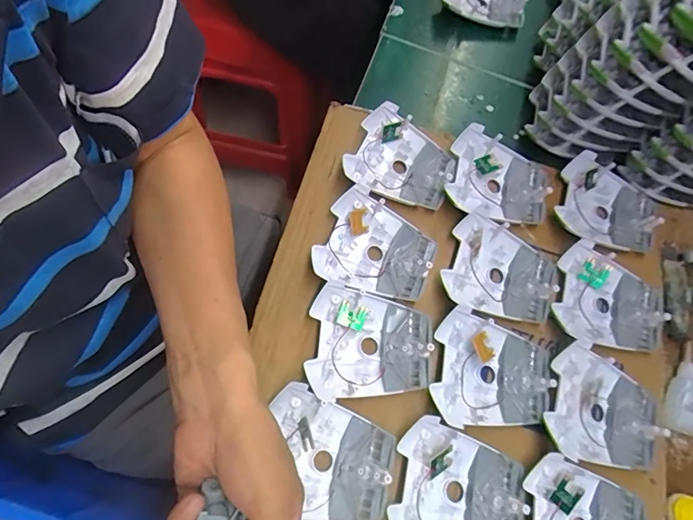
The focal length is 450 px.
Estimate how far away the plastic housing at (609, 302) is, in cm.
44.3
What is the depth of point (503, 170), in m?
0.451
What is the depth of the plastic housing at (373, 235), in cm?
42.7
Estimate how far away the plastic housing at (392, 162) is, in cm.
46.2
